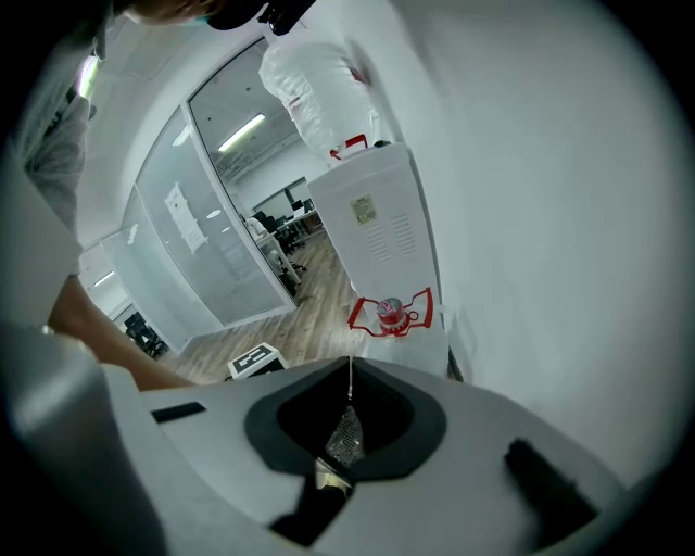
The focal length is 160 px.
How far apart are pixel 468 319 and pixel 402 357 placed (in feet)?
0.628

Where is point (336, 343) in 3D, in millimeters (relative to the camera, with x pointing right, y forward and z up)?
(-100, 1052, -411)

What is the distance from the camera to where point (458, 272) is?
338 mm

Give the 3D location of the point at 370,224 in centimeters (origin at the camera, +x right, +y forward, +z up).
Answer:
(5.5, 43.5, 16.1)

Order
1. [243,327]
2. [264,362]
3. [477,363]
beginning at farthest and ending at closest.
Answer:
[243,327] → [477,363] → [264,362]

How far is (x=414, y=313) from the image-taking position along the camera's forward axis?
0.394m

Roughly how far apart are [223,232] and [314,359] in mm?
1366

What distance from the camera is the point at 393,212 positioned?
0.412 meters

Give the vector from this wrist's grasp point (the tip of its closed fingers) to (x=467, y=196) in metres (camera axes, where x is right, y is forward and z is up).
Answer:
(0.180, 0.090, 0.181)

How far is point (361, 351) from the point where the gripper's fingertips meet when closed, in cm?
88.8

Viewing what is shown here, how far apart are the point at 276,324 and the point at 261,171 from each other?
403.5 centimetres

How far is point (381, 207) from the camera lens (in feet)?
1.341

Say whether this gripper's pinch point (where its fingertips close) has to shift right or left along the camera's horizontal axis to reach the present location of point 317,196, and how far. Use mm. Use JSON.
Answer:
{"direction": "left", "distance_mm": 82}

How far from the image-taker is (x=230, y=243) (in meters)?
1.302

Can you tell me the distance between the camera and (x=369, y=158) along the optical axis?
1.125ft

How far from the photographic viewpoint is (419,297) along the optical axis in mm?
386

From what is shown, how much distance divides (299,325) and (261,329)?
0.558 metres

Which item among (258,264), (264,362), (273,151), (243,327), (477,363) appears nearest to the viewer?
(264,362)

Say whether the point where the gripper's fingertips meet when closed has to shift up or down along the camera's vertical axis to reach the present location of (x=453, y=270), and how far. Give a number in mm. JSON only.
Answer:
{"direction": "up", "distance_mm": 82}

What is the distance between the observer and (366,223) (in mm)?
434

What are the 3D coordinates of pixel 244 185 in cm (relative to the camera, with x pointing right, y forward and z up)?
(-286.8, 358.1, 262.9)

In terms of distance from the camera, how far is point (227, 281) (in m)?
1.546

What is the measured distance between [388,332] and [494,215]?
0.312 meters

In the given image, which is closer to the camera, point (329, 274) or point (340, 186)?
point (340, 186)

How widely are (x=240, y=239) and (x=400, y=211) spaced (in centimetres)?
142.7

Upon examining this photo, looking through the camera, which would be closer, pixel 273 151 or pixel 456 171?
pixel 456 171

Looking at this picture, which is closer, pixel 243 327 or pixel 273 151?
pixel 243 327
